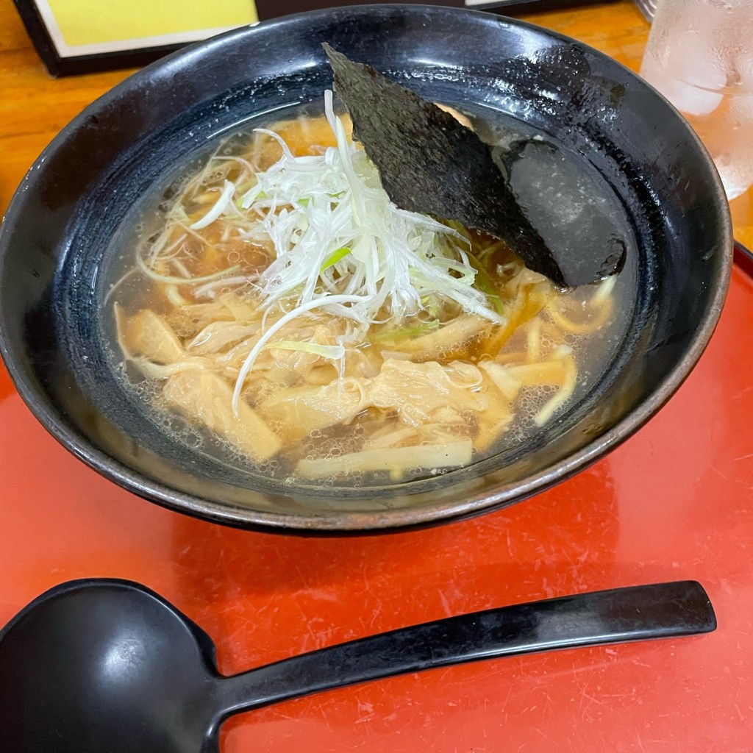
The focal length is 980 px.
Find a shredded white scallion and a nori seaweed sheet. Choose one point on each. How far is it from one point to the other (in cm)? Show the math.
Shredded white scallion: pixel (342, 243), depth ≈ 28.4 cm
Nori seaweed sheet: pixel (448, 170), depth ≈ 27.0 cm
Difference in the image plane ≈ 3.5 cm
Depth difference = 28.4 − 27.0 = 1.4 cm
Total distance = √(difference in the image plane² + depth difference²) = √(3.5² + 1.4²) = 3.8 cm
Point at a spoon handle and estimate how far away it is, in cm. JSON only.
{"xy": [479, 640], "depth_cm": 24.0}
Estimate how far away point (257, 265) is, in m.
0.297
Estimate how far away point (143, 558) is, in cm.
26.6
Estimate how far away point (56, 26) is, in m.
0.417
